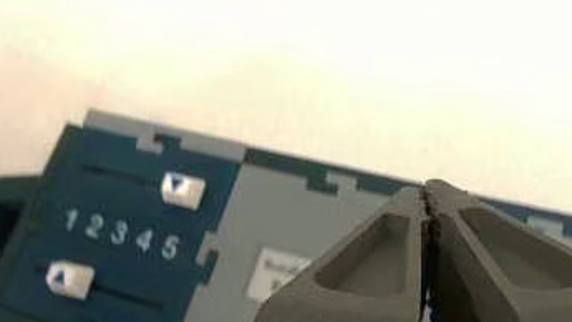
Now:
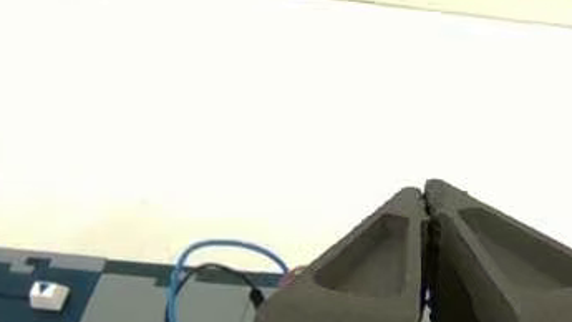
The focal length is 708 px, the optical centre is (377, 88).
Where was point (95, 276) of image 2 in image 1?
[234, 167]
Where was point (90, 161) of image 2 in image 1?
out of view
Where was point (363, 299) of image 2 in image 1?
on the gripper
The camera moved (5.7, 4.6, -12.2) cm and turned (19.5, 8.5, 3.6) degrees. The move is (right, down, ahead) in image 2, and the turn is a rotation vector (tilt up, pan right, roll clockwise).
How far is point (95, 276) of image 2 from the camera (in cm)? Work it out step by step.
In image 1: (234, 167)
Lens distortion: small
With the camera's turn undone = (234, 167) rotated by (-19.5, -8.5, -3.6) degrees = (111, 456)
Parallax in y = 456 − 276 = 180 px
Pixels from centre = 456 − 88 = 368 px
Depth = (focal length × move down − pixels from centre × move ahead) ÷ parallax = (708 × 4.6 − 368 × (-12.2)) ÷ 180 = (3256.8 − (-4489.6)) ÷ 180 = 7746.4 ÷ 180 = 43.0 cm
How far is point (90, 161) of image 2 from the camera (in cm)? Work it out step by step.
In image 1: out of view, so can't triangulate
Estimated depth ≈ 61.0 cm
